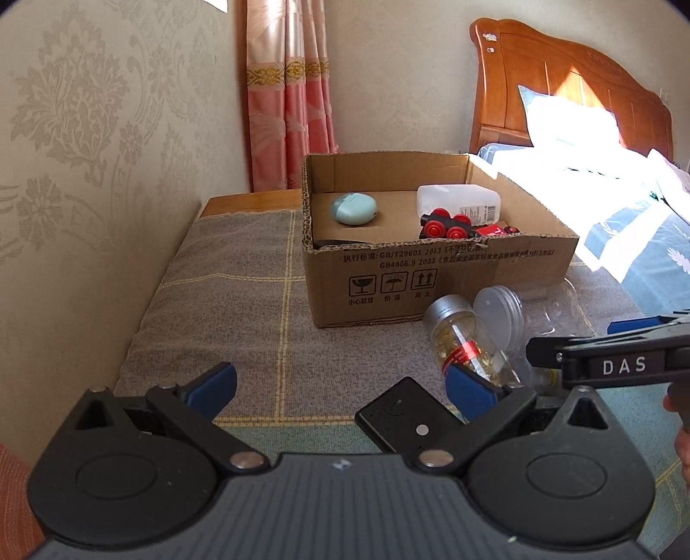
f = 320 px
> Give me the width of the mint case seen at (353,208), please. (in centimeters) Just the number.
5.4
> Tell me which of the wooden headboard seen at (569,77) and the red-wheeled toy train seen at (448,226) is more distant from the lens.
wooden headboard
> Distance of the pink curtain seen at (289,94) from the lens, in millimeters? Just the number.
724
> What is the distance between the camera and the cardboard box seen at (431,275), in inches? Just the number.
9.5
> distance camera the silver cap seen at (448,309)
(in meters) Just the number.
0.225
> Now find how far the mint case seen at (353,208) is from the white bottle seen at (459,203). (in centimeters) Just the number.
11.7
